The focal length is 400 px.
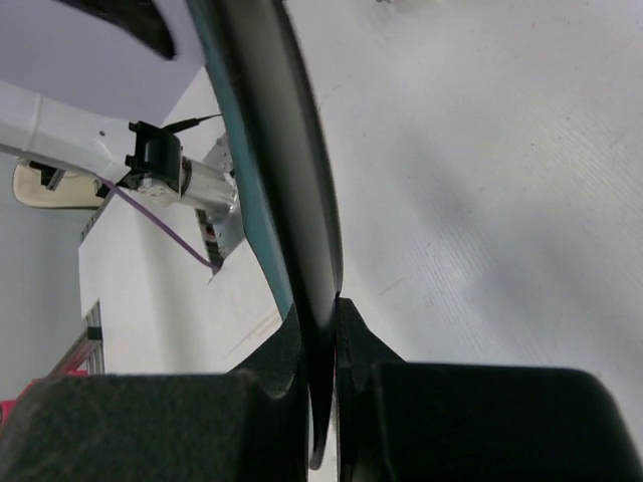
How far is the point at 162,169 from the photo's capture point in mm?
491

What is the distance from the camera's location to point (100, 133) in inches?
17.51

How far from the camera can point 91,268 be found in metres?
0.931

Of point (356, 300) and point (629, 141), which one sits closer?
point (629, 141)

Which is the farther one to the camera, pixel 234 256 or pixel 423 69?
pixel 234 256

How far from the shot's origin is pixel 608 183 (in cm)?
29.1

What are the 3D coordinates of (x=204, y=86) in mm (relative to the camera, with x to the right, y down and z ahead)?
(-224, -288, 722)

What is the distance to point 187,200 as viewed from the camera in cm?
55.5

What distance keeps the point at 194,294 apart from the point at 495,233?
0.460 metres

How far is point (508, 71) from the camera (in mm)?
358

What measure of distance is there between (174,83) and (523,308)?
28.70 inches

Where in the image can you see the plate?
[291, 151]

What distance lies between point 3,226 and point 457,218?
1.756 metres

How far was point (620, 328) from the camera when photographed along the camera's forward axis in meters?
0.271

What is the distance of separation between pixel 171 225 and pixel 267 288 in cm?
30.1

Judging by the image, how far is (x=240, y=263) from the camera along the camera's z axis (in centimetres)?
55.6

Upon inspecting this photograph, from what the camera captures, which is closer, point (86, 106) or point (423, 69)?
point (423, 69)

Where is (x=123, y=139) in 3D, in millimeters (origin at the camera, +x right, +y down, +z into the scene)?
(-239, -123, 461)
